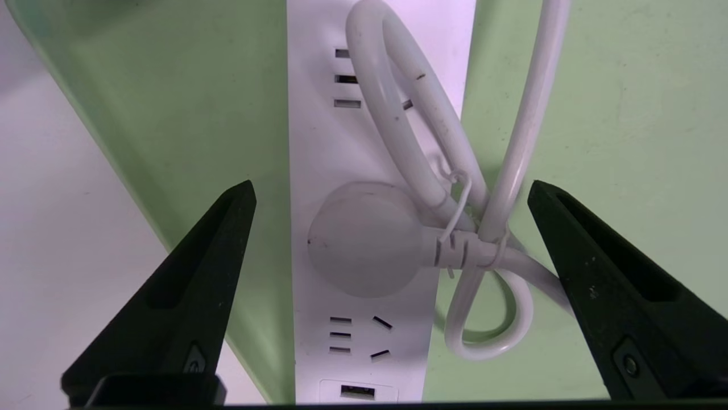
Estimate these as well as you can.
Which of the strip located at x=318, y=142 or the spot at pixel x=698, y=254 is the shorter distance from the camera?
The strip located at x=318, y=142 sits closer.
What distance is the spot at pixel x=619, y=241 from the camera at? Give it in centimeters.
Its depth is about 8.9 centimeters.
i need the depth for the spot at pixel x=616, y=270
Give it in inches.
Roughly 3.2 inches from the viewpoint.
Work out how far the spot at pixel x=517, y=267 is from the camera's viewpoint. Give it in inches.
Roughly 4.0 inches from the viewpoint.
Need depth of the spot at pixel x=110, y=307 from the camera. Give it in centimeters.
About 17.7 centimeters from the camera.
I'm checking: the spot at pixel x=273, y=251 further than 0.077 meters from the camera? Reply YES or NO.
YES
